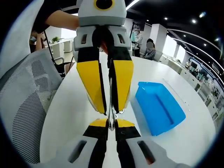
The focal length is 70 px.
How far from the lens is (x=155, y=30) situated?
110.50 inches

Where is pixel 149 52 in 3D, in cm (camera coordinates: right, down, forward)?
(106.9, -95.1, 177.6)

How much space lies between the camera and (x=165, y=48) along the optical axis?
357.9cm

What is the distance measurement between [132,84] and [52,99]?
302mm

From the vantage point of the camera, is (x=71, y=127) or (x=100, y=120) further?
(x=71, y=127)

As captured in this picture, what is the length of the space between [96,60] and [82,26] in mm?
84

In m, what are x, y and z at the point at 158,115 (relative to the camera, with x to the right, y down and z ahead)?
(0.145, 0.093, 0.185)

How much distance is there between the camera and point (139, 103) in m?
0.216

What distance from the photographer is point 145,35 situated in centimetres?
345.8

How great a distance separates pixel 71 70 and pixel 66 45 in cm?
412.4

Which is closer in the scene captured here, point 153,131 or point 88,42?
point 88,42

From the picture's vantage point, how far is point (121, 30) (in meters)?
0.093

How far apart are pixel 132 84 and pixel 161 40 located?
15.080 feet

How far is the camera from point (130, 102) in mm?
221

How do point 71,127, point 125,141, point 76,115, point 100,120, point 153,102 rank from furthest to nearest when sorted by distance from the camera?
1. point 153,102
2. point 76,115
3. point 71,127
4. point 100,120
5. point 125,141

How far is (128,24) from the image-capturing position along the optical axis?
124.63 inches

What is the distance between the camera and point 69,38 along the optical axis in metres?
3.301
